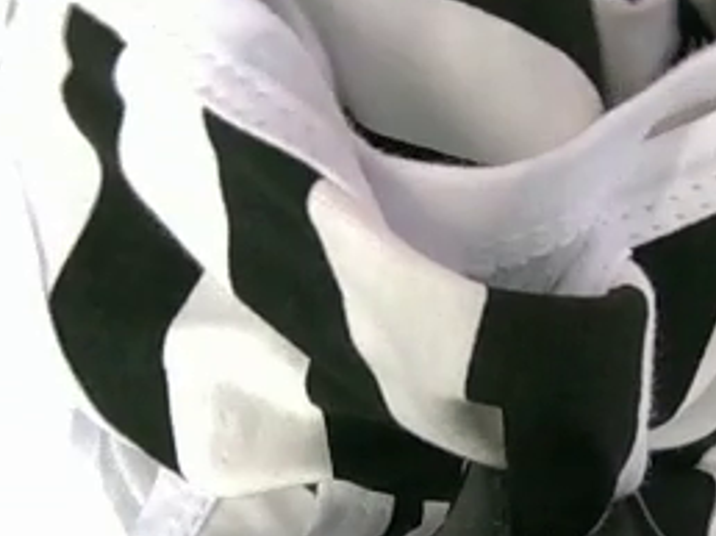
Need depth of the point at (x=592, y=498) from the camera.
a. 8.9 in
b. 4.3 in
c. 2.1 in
b
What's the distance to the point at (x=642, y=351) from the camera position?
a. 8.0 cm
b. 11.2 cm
b
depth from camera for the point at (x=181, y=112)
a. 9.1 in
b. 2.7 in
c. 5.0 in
c
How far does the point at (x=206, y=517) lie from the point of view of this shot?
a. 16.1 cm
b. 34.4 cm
a
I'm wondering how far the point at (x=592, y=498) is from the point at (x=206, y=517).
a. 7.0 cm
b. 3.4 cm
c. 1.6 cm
a
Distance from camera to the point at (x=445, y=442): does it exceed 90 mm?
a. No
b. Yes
b
